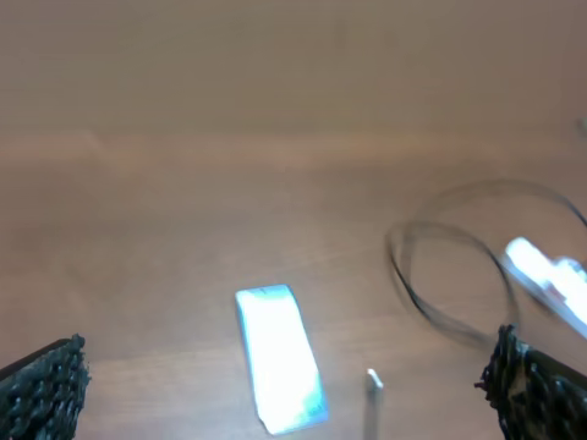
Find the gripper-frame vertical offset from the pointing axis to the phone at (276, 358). down: 28.8 cm
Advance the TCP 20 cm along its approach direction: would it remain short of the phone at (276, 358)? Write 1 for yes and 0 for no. 1
